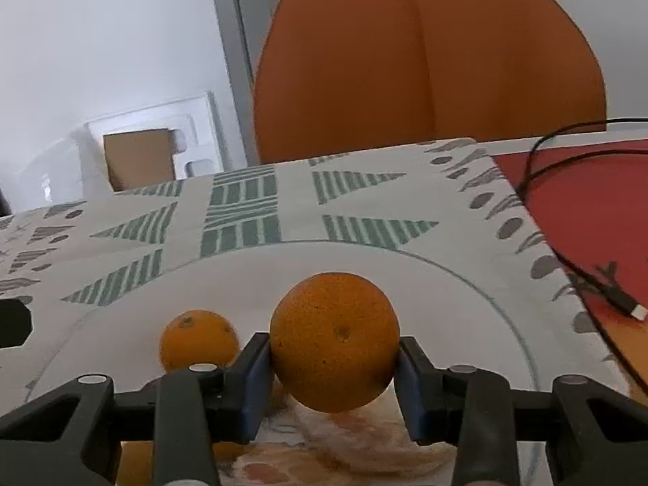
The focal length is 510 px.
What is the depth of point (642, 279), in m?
0.26
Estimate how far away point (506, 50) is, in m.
0.66
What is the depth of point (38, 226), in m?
0.43
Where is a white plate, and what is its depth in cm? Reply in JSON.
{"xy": [457, 326], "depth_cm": 20.8}
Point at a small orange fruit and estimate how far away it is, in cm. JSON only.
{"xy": [335, 326], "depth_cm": 11.8}
